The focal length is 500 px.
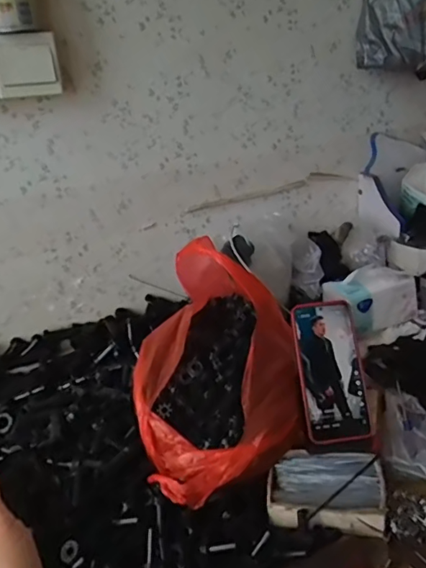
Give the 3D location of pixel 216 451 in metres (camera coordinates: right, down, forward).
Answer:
(0.006, 0.184, 0.588)

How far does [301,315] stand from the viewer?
2.127ft

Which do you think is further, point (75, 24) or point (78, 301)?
point (78, 301)

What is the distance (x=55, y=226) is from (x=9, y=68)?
0.255 meters

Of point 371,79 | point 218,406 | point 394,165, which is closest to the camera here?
point 218,406

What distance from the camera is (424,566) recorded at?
1.739ft

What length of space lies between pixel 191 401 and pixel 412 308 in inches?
18.56

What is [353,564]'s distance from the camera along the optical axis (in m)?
0.540

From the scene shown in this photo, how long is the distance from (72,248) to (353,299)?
1.592ft

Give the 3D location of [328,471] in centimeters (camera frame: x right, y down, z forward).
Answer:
(13.9, 22.1, 62.1)

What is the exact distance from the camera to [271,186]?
958mm

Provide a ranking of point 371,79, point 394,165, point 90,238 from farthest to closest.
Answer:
point 394,165 > point 371,79 > point 90,238

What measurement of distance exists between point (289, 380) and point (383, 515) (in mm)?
179

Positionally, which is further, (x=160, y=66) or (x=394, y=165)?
(x=394, y=165)

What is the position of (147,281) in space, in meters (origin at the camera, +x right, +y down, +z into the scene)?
(-0.117, -0.008, 0.930)

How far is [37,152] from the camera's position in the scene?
0.785m

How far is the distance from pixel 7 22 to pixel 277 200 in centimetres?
55.3

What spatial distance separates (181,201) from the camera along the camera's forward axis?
2.965 ft

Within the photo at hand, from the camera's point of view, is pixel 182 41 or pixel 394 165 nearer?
pixel 182 41

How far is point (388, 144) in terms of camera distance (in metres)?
1.044

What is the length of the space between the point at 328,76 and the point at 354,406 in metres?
0.649

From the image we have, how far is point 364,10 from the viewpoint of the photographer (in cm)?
87.9

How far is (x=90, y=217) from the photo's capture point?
85.5 cm
